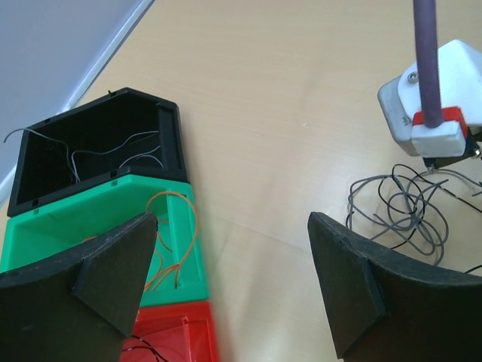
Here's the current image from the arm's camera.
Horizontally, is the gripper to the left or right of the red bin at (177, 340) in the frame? right
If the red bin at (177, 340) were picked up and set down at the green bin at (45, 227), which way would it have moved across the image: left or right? left
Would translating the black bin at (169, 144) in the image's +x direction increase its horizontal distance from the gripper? no
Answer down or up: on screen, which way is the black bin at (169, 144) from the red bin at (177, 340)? up
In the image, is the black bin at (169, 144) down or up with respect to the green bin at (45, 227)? up
